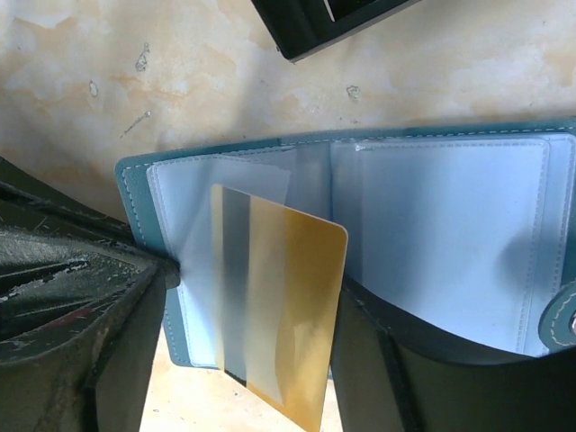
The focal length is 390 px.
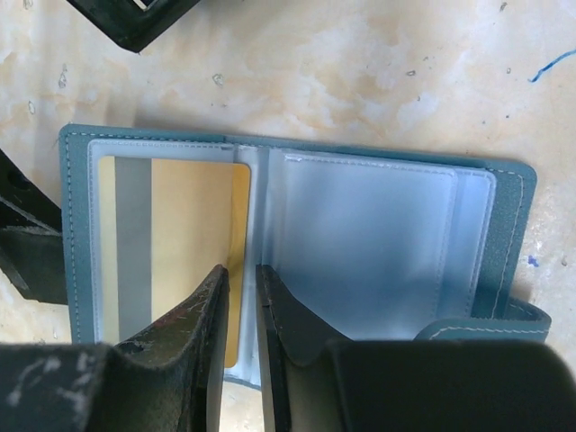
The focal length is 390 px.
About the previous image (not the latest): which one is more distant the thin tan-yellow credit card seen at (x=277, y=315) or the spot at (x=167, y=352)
The spot at (x=167, y=352) is farther.
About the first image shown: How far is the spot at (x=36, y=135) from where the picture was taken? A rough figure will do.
About 16 centimetres.
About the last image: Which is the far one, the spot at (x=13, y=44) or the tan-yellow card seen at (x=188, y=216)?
I'd go with the spot at (x=13, y=44).
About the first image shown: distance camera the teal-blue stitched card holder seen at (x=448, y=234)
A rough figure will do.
Estimated at 13 centimetres.
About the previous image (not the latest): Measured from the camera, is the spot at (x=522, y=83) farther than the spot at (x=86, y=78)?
no
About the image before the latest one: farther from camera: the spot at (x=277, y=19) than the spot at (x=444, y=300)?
no
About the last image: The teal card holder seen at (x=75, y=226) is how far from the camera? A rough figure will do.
About 14 centimetres.
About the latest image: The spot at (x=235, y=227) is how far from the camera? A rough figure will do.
About 14 centimetres from the camera.
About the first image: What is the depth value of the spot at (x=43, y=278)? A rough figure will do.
Depth: 13 centimetres.
